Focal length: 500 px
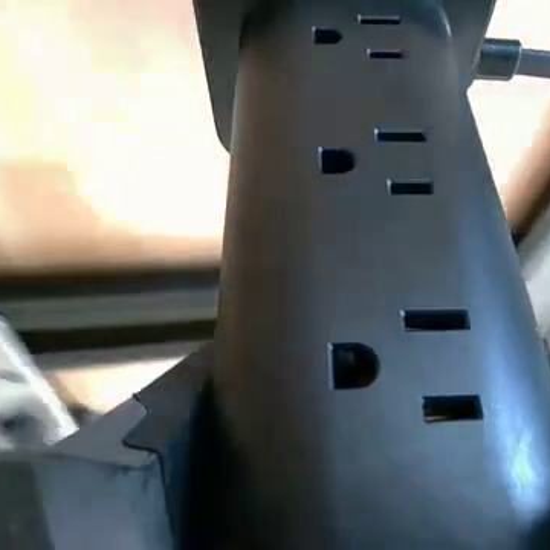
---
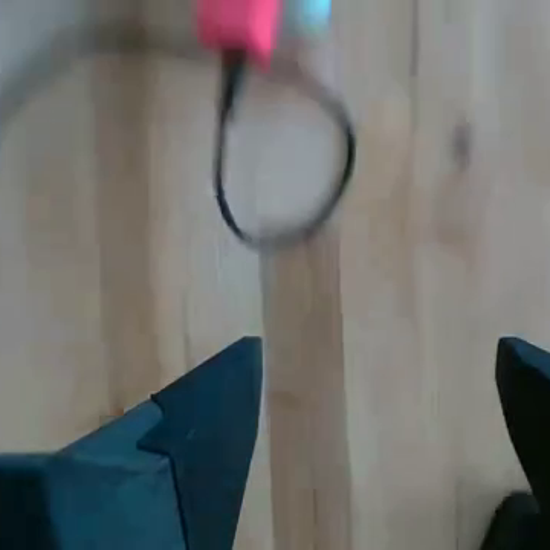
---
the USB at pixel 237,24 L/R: Left.
